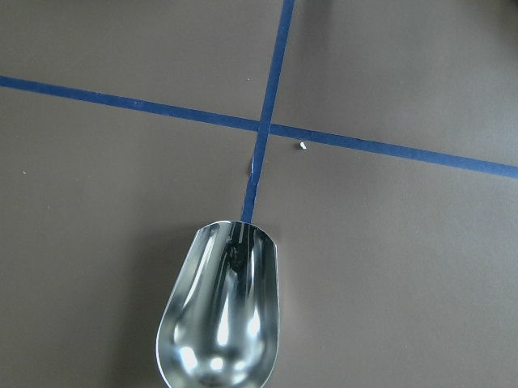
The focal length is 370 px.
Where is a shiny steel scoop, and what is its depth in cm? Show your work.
Pixel: (218, 331)
Opposite edges: (167, 304), (278, 304)
Apparent size = 278 - 167 = 111 px
Physical size ≈ 9.3 cm
Distance = focal length × physical size / apparent size = 370 × 9.3 / 111 = 31.0 cm
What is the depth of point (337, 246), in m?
0.337
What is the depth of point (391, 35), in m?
0.344
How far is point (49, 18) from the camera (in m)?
0.359
